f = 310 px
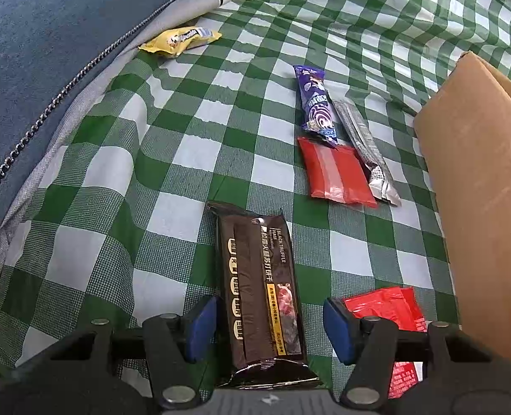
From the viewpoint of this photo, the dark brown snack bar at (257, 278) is sixteen centimetres away.
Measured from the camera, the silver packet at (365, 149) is twenty-eight centimetres away.
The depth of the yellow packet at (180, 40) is twenty-nine centimetres.
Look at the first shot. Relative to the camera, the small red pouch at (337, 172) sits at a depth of twenty-four centimetres.
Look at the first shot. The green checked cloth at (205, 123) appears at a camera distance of twenty-five centimetres.
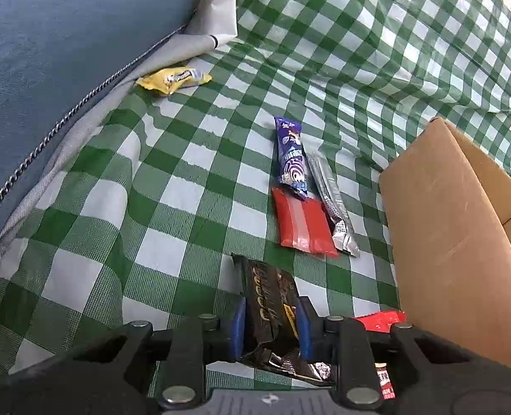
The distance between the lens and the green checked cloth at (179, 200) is twenty-five centimetres.
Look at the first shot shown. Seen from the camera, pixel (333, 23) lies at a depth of forty-five centimetres.
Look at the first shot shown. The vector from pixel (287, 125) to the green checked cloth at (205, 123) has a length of eight centimetres.
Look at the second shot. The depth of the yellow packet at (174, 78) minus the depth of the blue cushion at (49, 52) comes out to sixteen centimetres.
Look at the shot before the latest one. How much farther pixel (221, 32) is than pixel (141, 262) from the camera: nineteen centimetres.
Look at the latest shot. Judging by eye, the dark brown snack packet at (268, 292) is fifteen centimetres from the camera.
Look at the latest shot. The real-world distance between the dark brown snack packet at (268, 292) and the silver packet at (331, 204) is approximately nineteen centimetres.
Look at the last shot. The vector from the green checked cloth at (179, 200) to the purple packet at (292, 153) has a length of thirteen centimetres.
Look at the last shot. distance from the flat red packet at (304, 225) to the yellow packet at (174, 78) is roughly twenty-one centimetres
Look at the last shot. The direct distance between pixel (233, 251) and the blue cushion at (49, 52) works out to twenty centimetres.
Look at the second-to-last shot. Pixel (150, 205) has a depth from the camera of nineteen centimetres.
